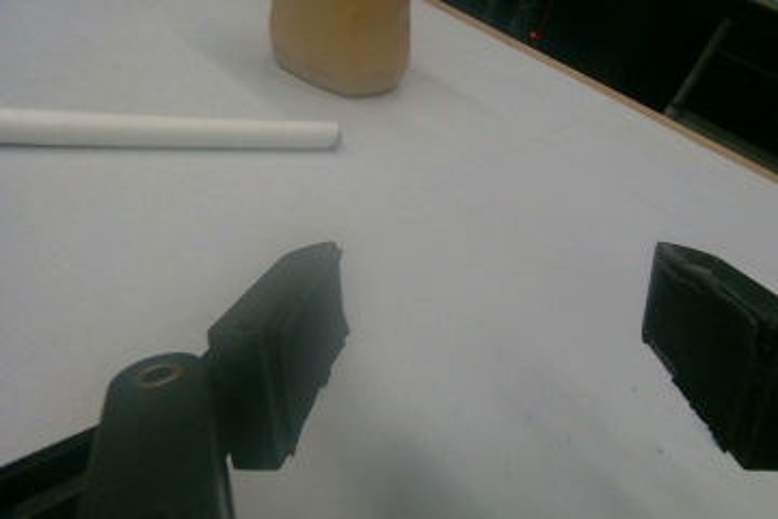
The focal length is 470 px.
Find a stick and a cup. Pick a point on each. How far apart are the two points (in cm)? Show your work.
Stick: at (163, 130), depth: about 19.3 cm
Cup: at (340, 42), depth: about 25.5 cm
Gap in the image plane: about 8.7 cm
Depth gap = 25.5 - 19.3 = 6.2 cm
Straight-line distance = sqrt(gap in the image plane^2 + depth gap^2) = sqrt(8.7^2 + 6.2^2) = 10.7 cm
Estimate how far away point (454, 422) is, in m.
0.14
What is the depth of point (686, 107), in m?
1.53
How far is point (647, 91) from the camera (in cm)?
157.3
